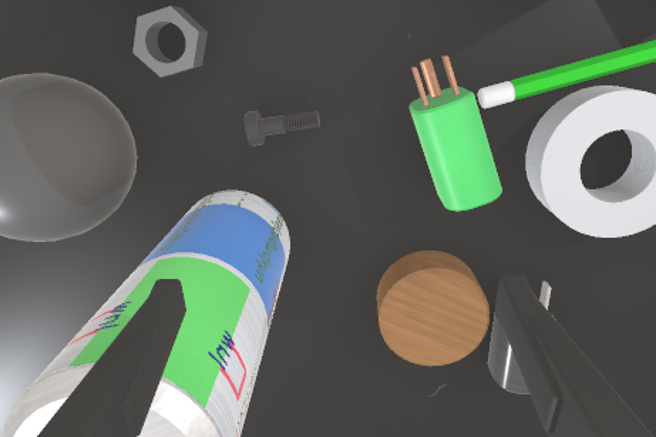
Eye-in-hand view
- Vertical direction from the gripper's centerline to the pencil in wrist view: up
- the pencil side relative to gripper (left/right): right
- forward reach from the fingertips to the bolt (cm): 11
